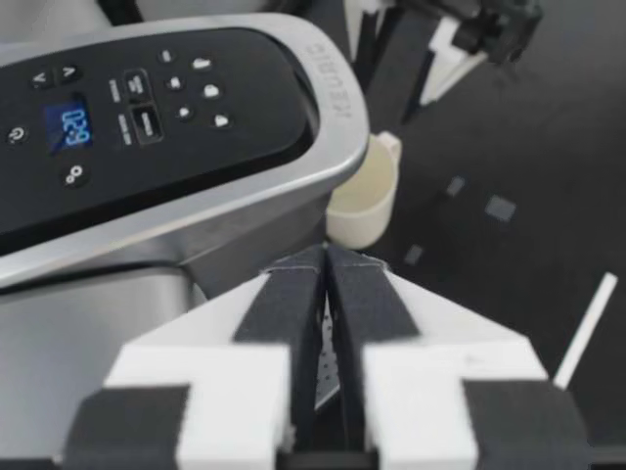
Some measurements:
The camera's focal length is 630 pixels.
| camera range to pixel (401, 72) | 0.63 m |
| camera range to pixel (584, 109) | 0.60 m |
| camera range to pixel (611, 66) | 0.62 m |
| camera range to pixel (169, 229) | 0.24 m |
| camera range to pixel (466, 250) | 0.55 m |
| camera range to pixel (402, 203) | 0.57 m |
